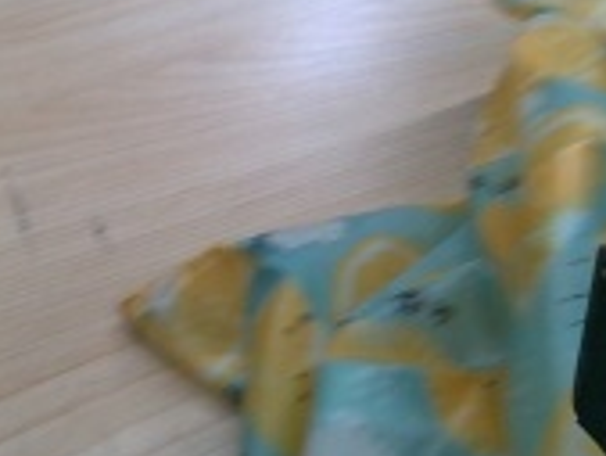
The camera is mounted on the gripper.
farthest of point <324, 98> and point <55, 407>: point <324, 98>
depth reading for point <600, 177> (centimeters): 17
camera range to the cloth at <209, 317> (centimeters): 19
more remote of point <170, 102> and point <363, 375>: point <170, 102>
